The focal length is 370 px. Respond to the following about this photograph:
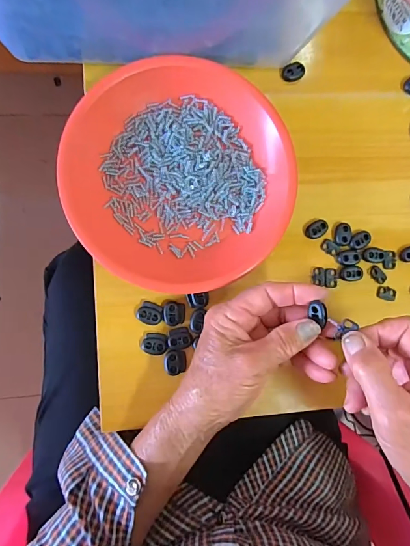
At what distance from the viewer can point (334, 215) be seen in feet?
1.161

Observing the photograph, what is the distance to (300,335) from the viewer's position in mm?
280

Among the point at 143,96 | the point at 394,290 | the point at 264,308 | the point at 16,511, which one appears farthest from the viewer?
the point at 16,511

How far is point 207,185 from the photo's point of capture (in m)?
0.332

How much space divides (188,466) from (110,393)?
91 mm

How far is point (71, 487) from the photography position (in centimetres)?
29.7

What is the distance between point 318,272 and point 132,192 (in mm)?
186

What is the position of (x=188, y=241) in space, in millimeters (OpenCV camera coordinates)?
(-15, -28, 335)

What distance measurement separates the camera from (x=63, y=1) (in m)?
0.247

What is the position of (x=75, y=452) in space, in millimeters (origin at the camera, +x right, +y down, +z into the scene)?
(-114, 158, 327)

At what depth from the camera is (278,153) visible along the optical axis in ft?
1.077

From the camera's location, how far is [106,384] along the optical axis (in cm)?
32.4

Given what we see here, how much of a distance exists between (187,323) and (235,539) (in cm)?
17.8

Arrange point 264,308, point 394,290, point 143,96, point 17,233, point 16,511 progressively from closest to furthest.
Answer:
point 264,308
point 143,96
point 394,290
point 16,511
point 17,233

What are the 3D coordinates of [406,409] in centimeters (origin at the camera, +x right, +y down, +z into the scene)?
(12.8, 8.6, 23.6)

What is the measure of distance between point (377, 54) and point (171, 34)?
0.706 ft

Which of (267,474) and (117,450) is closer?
(117,450)

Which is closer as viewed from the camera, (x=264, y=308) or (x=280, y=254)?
(x=264, y=308)

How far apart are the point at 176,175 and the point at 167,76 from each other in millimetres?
83

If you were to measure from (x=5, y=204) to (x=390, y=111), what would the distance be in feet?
2.395

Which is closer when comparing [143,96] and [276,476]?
[143,96]

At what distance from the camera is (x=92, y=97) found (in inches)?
11.88

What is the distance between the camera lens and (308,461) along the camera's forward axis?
0.396m
